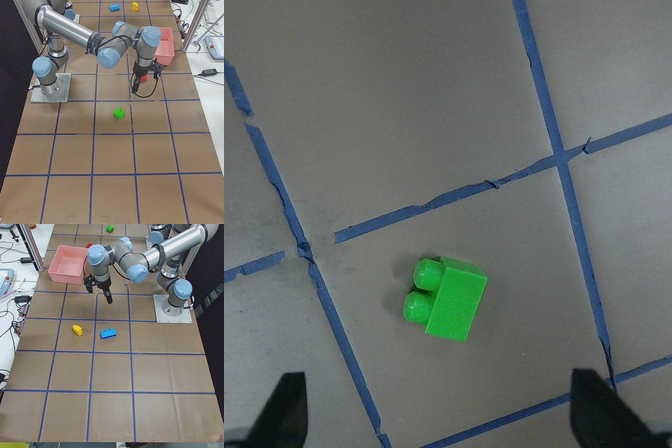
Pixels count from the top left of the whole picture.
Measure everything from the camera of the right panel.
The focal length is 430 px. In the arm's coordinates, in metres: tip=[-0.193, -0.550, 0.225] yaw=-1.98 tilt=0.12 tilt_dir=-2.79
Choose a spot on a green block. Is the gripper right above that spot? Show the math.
Green block: at (447, 297)
Where the gripper would land: (397, 243)
Offset right in the picture ≈ 0.040 m
Offset up in the picture ≈ -0.043 m
Picture right, in the arm's axes = (cos(yaw), sin(yaw)) = (cos(-1.98), sin(-1.98)) = (-0.398, -0.917)
Picture up, in the arm's axes = (-sin(yaw), cos(yaw)) = (0.917, -0.398)
Move = offset right * picture right + offset up * picture up = 0.040 * (-0.398, -0.917) + (-0.043) * (0.917, -0.398) = (-0.055, -0.020) m
Goal = tip + move = (-0.193, -0.550) + (-0.055, -0.020) = (-0.248, -0.570) m
Distance to move = sqrt((-0.055)^2 + (-0.020)^2) = 0.059 m
Lined up (within 0.02 m)? 0.059 >= 0.02, so no
